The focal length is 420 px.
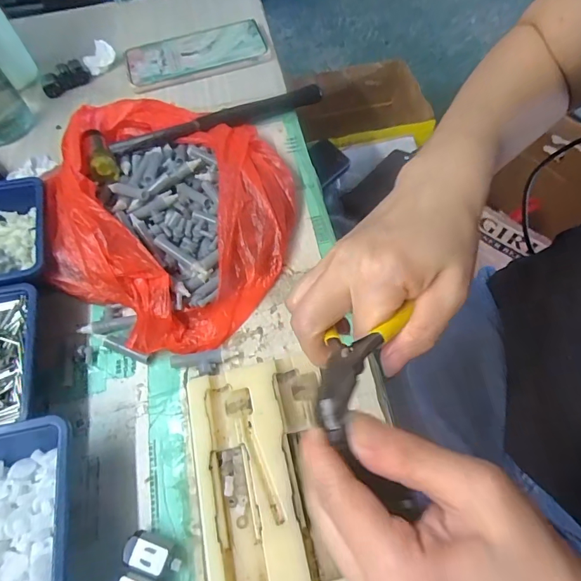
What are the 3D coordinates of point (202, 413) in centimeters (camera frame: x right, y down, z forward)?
(-5.7, 7.9, 26.9)

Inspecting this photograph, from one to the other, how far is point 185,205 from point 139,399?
168mm

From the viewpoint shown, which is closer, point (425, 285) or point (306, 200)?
point (425, 285)

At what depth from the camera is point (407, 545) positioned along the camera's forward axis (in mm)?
138

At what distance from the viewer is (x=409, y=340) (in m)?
0.197

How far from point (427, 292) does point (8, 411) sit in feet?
0.877

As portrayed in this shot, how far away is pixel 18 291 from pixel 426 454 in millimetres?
293

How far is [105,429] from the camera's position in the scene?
0.288 m

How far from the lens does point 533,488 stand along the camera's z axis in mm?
320

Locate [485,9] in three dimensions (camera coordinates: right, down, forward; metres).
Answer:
(0.807, -1.161, 1.719)

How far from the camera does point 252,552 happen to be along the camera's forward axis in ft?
0.787

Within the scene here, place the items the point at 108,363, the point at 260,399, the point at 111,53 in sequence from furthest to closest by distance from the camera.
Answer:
the point at 111,53 → the point at 108,363 → the point at 260,399

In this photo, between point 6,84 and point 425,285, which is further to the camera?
point 6,84

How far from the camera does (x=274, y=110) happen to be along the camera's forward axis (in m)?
0.420

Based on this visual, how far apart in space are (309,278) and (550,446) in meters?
0.233

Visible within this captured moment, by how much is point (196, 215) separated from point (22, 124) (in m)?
0.268

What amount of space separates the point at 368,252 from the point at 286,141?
25.7 cm

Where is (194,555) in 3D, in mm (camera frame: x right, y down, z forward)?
(-58, 159, 249)

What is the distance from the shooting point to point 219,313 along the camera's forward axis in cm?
31.8

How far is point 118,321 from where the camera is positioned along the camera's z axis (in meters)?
0.321

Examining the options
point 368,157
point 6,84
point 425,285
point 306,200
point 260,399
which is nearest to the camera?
point 425,285

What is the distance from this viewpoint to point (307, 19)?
167.4 cm

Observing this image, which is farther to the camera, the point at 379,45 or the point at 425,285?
the point at 379,45
